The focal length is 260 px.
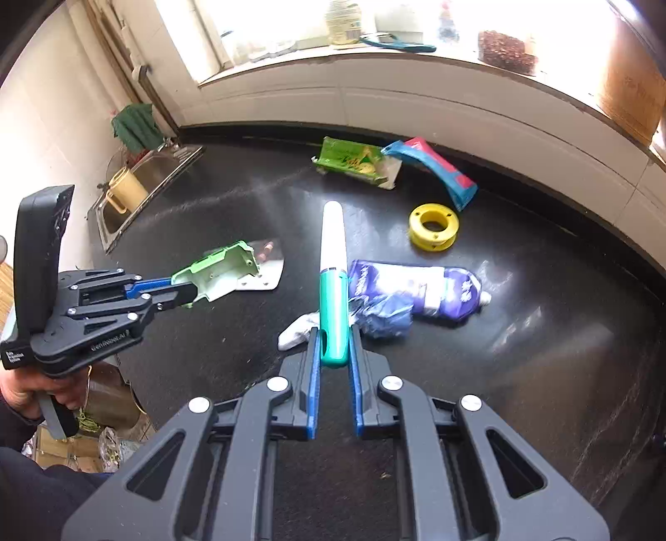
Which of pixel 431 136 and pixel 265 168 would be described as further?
pixel 265 168

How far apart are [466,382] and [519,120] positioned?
0.971ft

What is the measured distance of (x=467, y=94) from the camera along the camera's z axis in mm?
220

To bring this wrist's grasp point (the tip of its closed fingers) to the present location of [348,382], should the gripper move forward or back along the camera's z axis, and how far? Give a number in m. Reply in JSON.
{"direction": "forward", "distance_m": 0.091}

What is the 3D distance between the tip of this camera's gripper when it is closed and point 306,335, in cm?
11.5

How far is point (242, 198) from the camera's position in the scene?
1.311 ft

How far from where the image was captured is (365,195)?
1.114ft

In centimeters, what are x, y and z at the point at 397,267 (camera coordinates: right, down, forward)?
(6.5, -0.5, 26.0)

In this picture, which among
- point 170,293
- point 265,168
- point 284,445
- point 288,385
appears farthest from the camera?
point 265,168

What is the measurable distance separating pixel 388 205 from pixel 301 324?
0.190 meters

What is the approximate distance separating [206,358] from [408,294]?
0.778 ft

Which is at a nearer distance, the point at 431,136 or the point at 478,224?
the point at 478,224

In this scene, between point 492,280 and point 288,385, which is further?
point 492,280

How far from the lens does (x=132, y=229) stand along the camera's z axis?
0.470m

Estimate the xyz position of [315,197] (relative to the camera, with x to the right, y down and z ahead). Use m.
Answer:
(-0.028, -0.109, 0.358)

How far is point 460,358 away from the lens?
0.682 ft

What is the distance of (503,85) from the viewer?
17.8 centimetres

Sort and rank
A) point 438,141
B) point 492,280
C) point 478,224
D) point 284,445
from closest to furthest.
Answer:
point 284,445 < point 492,280 < point 478,224 < point 438,141

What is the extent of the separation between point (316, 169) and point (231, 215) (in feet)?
0.516

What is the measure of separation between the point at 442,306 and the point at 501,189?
20.3 cm

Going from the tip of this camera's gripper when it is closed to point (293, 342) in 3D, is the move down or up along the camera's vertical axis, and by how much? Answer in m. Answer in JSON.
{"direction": "down", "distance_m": 0.032}

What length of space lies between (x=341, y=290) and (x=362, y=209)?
0.227 metres

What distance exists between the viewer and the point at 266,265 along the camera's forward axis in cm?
31.1

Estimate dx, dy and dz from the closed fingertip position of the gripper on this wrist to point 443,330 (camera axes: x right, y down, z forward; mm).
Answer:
(104, 20, 96)

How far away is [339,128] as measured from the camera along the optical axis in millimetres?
384

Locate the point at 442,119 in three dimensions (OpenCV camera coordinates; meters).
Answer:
(0.143, -0.203, 0.273)

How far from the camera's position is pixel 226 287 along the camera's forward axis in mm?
216
